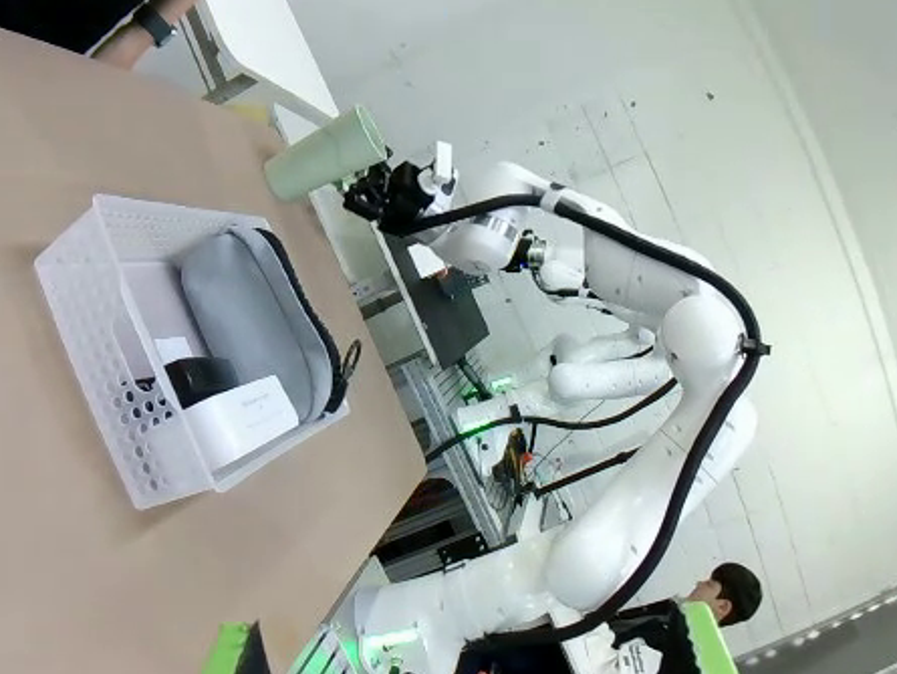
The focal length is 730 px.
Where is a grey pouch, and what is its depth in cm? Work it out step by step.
Pixel: (257, 319)
Edge pixels: (201, 241), (332, 411)
Span in the image = sqrt((332 - 201)**2 + (411 - 241)**2) = 215 px
Physical span ~ 19.5 cm
Depth = focal length * physical span / span in the image = 730 * 19.5 / 215 = 66.2 cm
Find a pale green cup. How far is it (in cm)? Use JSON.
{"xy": [345, 144], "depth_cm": 95.4}
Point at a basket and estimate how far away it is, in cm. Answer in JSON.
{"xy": [109, 275], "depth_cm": 44.0}
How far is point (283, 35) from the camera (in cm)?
135.3
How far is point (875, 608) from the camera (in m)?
3.19
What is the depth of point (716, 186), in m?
3.11
